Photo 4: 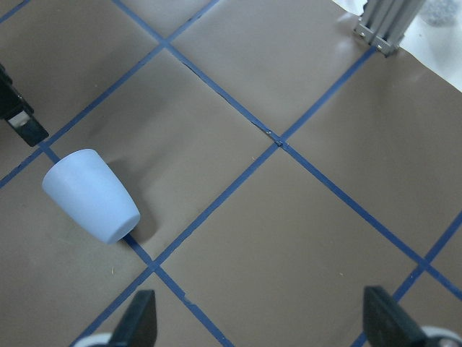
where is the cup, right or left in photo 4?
Left.
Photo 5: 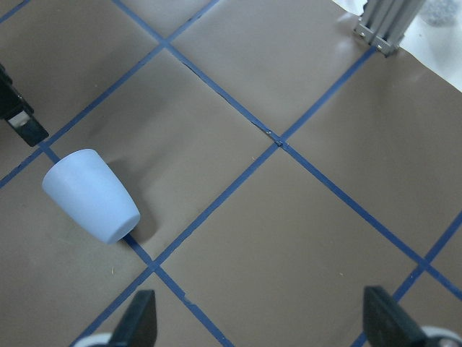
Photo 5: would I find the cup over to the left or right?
Left.
